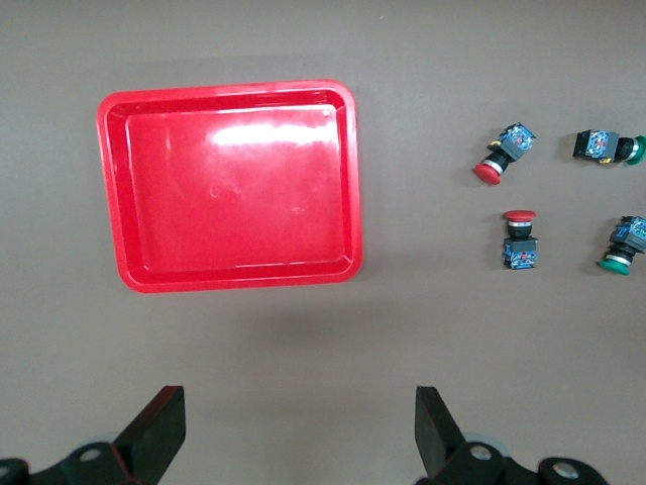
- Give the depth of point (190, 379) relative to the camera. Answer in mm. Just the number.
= 581
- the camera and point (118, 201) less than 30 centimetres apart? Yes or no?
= No.
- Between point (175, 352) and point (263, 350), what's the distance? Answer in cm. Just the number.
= 13.1
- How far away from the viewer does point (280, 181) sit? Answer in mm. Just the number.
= 534
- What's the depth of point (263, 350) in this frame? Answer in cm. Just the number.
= 57.4
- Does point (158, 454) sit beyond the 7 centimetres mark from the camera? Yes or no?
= Yes.
